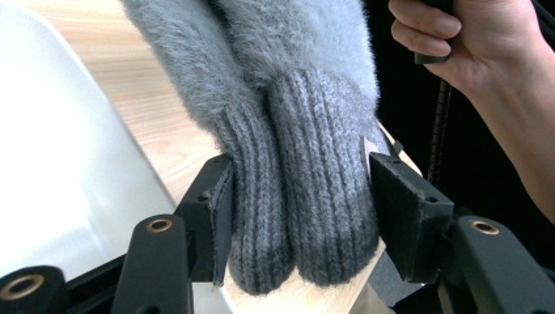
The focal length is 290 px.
The z-distance from the camera to the point at <12, 194> is 200 millimetres.
Of the point at <17, 266> and the point at <292, 177>, the one sitting further away is the point at <17, 266>.
The z-distance from the camera to the point at <225, 22> is 95 millimetres.
